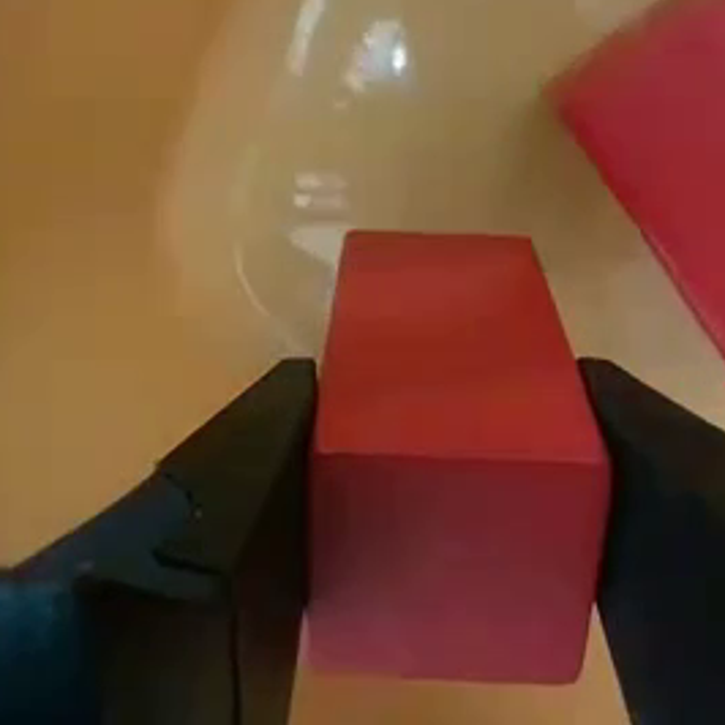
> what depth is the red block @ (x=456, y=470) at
It's about 0.083 metres away.
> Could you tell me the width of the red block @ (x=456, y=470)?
I'd say 0.027 metres.
